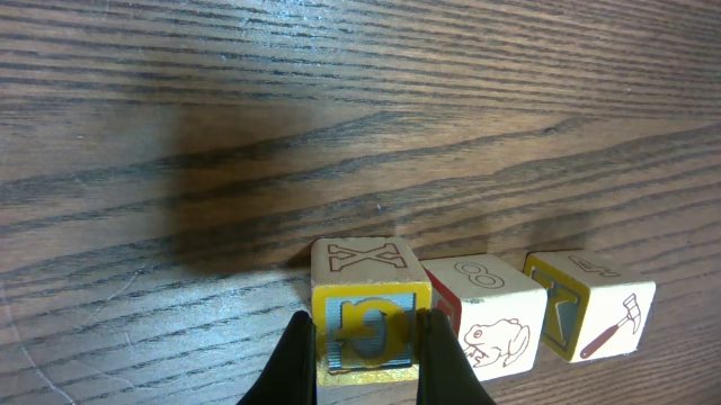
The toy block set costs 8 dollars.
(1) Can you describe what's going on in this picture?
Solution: Three printed toy blocks sit in a loose row on a dark wooden surface. Two black gripper fingers reach in from the bottom edge, in front of the leftmost block.
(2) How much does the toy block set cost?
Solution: The toy block set costs 8 dollars.
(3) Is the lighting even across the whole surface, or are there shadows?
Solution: The lighting is uneven, with a soft dark shadow on the left side of the surface.
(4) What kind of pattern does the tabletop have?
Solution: It has a streaky wood grain with dark, wavy lines.
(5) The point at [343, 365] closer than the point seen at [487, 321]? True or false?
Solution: True.
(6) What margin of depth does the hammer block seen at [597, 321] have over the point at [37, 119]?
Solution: 36 mm.
